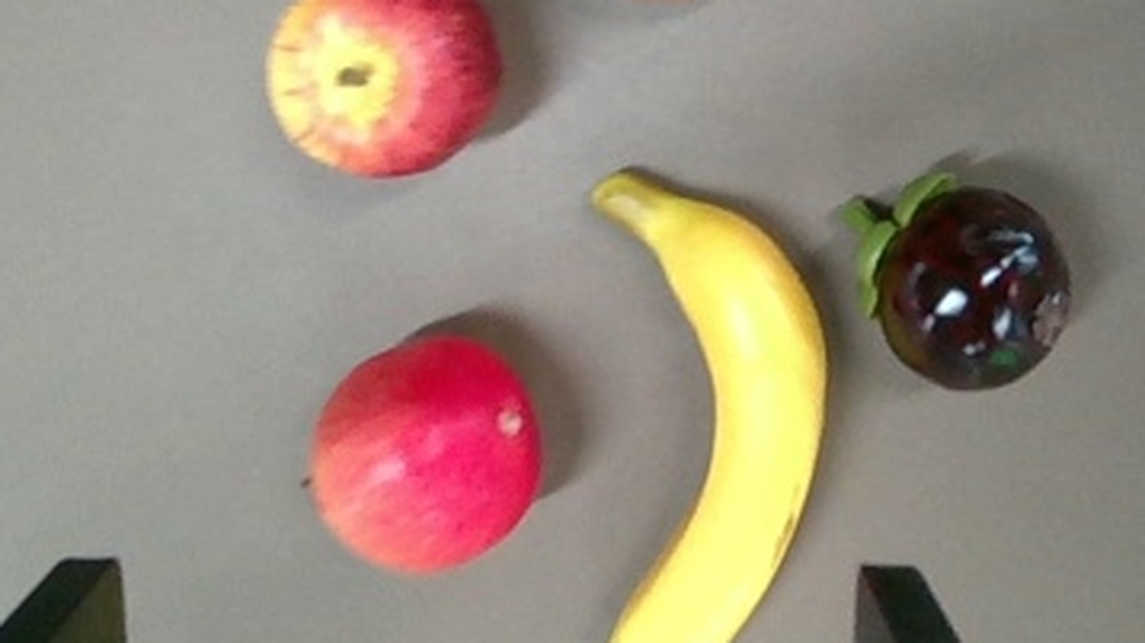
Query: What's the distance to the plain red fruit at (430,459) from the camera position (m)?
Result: 0.396 m.
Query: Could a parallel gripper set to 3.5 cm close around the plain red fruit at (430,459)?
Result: No.
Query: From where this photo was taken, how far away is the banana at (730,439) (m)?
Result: 0.401 m.
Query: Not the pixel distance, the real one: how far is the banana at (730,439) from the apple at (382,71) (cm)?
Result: 16.2 cm.
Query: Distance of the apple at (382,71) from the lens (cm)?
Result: 37.6 cm.
